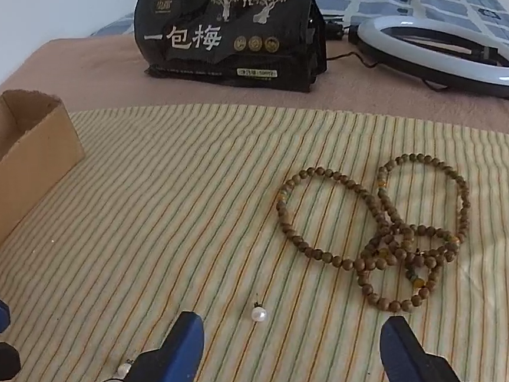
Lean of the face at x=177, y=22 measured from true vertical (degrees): 20
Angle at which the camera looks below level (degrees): 43
